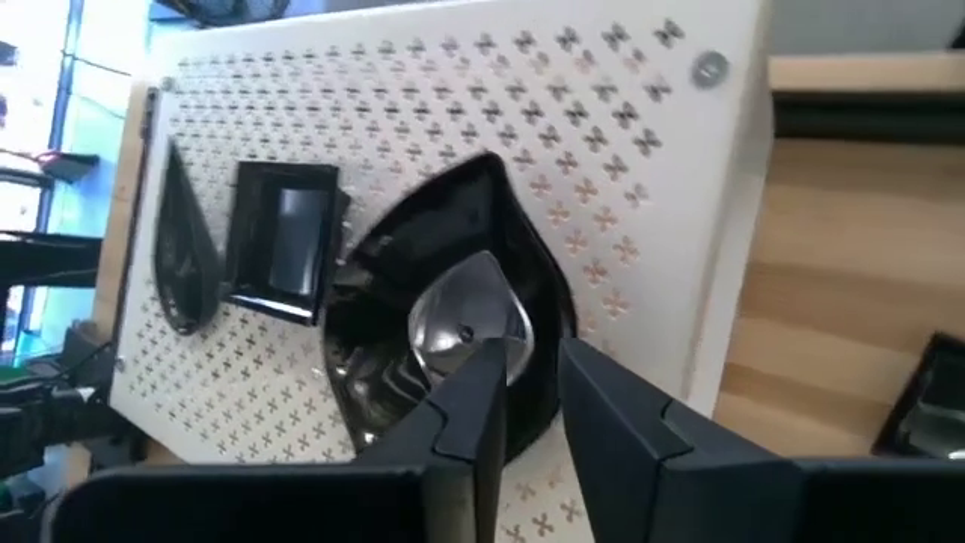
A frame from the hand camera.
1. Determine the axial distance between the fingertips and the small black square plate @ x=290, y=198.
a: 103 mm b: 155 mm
a
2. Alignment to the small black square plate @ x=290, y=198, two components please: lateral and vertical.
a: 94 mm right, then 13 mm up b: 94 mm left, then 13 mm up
b
